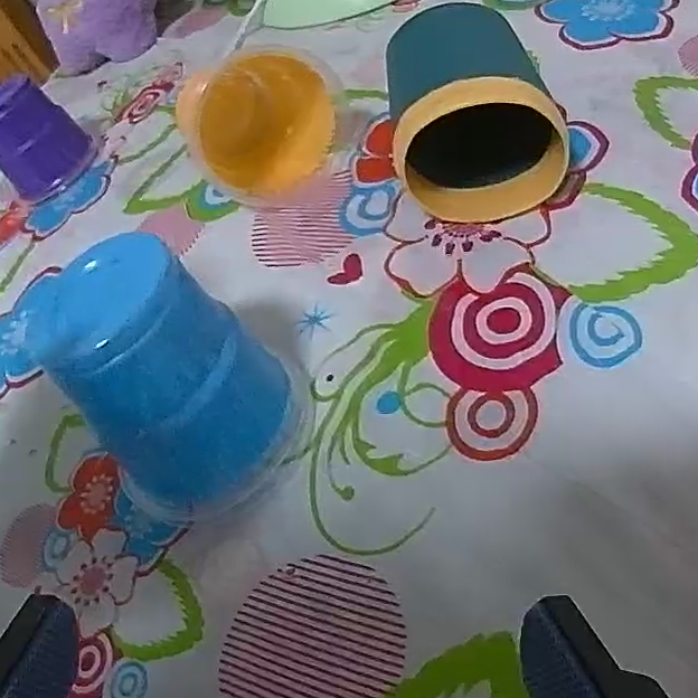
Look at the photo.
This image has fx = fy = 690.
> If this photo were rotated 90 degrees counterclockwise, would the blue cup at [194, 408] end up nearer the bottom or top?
Bottom.
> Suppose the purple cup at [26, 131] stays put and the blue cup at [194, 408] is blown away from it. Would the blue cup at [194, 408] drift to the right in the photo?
Yes.
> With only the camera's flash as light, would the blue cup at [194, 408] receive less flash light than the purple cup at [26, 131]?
No.
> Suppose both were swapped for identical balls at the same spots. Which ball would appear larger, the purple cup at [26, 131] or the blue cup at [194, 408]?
The blue cup.
